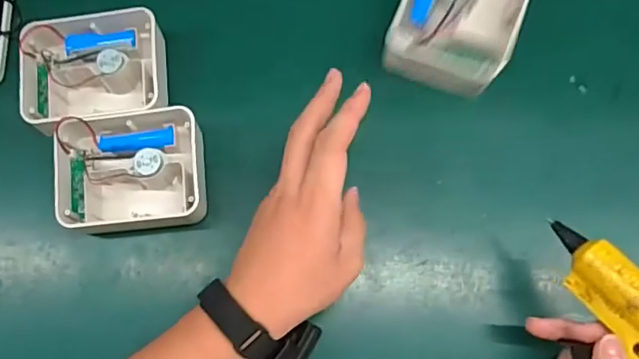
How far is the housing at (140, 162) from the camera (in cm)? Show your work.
Edges: (53, 169), (205, 170)
Real size ≈ 13.7 cm
Apparent size = sqrt((205 - 53)^2 + (170 - 169)^2) = 152 px
Focal length ≈ 520 px
Depth = focal length * real size / apparent size = 520 * 13.7 / 152 = 46.9 cm
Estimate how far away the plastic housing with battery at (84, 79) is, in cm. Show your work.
Edges: (19, 70), (167, 71)
Real size ≈ 13.7 cm
Apparent size = sqrt((167 - 19)^2 + (71 - 70)^2) = 148 px
Depth = focal length * real size / apparent size = 520 * 13.7 / 148 = 48.1 cm
